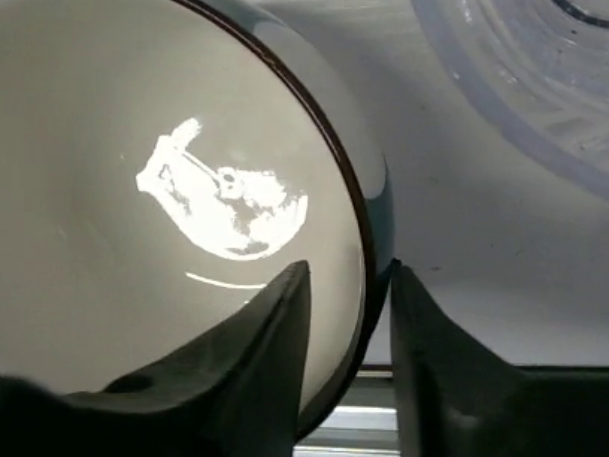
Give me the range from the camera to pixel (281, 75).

11.0 cm

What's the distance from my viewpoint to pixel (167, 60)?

14.9 cm

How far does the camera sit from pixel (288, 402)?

11.7 cm

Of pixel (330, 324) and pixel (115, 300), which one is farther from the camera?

Pixel (115, 300)

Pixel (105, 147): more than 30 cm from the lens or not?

No

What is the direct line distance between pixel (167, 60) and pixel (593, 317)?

13.8 cm

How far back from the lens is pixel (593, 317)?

16.6 cm

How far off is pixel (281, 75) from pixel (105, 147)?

7.7 cm

